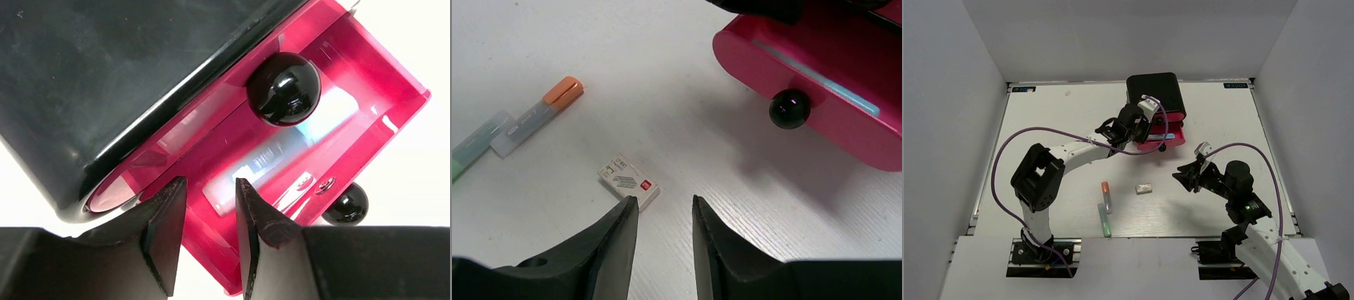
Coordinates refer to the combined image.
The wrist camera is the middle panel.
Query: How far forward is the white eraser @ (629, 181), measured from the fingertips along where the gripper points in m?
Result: Approximately 0.102 metres.
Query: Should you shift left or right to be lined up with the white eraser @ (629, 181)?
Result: Left.
